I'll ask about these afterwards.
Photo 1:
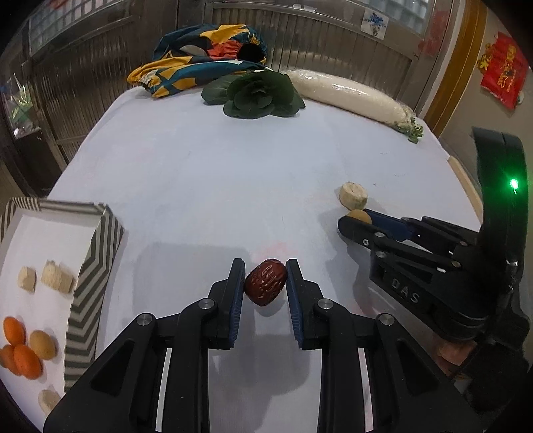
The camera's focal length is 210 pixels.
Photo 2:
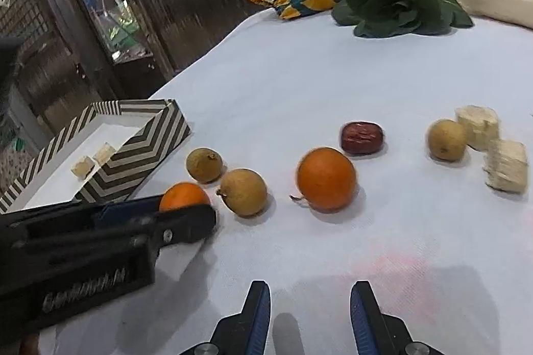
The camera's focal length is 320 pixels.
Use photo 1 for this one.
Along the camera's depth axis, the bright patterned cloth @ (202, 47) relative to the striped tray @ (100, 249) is farther.
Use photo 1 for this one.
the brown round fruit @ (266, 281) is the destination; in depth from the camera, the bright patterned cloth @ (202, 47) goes closer
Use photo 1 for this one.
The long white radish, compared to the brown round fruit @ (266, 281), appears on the right side in the image.
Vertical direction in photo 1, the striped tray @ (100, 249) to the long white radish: up.
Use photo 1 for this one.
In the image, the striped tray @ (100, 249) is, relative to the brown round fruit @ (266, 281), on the left.
